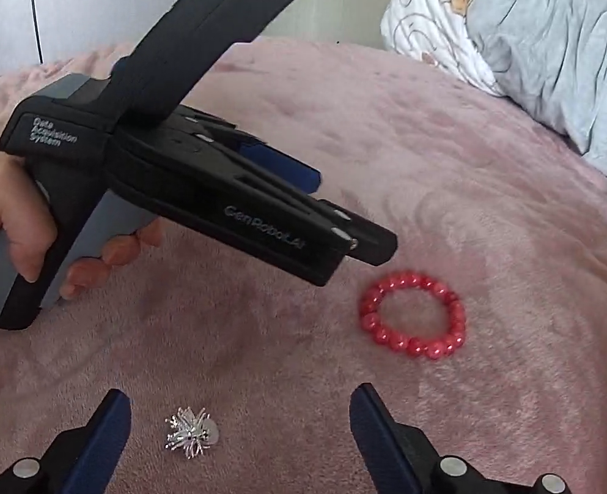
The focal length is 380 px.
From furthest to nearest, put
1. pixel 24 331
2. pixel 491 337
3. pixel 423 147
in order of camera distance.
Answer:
pixel 423 147
pixel 491 337
pixel 24 331

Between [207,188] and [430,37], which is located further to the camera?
[430,37]

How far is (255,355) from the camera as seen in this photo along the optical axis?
169mm

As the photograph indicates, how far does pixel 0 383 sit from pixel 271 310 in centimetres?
14.7

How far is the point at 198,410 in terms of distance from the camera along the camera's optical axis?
0.140 metres

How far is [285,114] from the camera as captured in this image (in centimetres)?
42.6

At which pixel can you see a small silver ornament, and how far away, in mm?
(191, 431), 130 mm

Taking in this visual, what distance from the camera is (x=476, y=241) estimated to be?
0.277 meters

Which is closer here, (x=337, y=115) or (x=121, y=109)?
(x=121, y=109)

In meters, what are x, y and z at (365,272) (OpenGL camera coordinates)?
(0.038, -0.015, -0.229)

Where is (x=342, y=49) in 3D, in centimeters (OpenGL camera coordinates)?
(9.6, 41.6, -71.4)

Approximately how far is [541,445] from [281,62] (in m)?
0.631

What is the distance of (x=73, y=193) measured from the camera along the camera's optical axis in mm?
114

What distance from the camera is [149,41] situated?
0.326 ft

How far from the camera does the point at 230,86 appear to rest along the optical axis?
47.5cm

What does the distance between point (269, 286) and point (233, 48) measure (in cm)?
55.5

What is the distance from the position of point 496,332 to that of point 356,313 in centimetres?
8.8

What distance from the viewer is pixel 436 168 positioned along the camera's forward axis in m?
0.392
